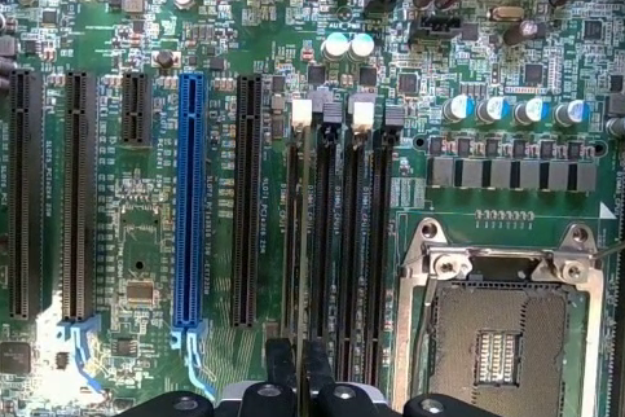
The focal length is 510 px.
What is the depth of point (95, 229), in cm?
19.3
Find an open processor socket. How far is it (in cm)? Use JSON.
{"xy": [496, 349], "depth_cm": 19.0}
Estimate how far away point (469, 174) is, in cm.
18.4
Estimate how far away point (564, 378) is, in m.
0.191
